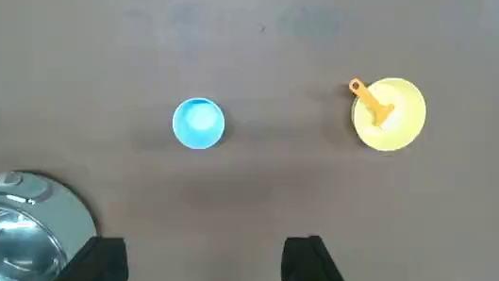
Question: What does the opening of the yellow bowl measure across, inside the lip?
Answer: Approx. 11 centimeters.

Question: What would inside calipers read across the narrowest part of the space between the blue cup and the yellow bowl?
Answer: Approx. 20 centimeters.

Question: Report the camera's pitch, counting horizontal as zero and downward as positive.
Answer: Approx. 77°.

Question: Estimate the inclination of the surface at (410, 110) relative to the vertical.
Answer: Approx. 23°.

